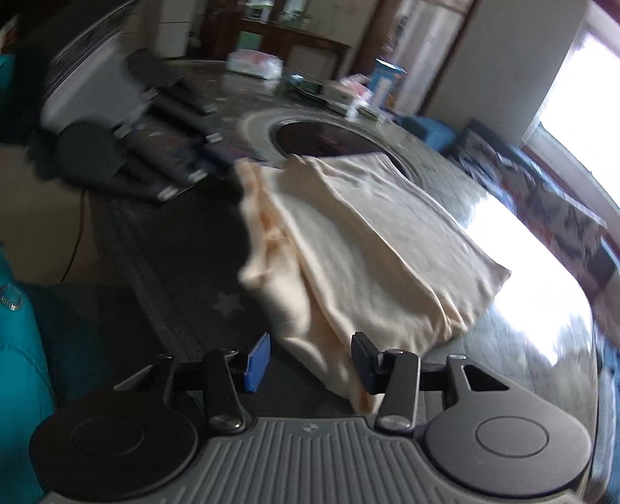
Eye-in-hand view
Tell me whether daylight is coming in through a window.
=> Yes, bright light is coming in at the right.
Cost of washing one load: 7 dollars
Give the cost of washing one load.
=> 7 dollars
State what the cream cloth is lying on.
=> The cream cloth is lying on the glossy table.
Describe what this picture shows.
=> Black gripper jaws reach toward a piece of cream fabric on a shiny table in a room with a bright window, while another gripper comes in from the left.
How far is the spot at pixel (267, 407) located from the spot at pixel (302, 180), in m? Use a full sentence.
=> The 3D distance between the spot at pixel (267, 407) and the spot at pixel (302, 180) comes to 0.217 m.
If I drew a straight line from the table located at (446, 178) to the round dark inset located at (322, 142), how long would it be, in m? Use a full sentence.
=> The actual distance between the table located at (446, 178) and the round dark inset located at (322, 142) is close to 0.266 m.
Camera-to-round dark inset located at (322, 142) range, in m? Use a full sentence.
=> Relative to the camera, the round dark inset located at (322, 142) sits at a depth of 0.434 m.
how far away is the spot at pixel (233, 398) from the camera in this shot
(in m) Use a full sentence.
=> The spot at pixel (233, 398) lies at roughly 0.067 m from the camera.
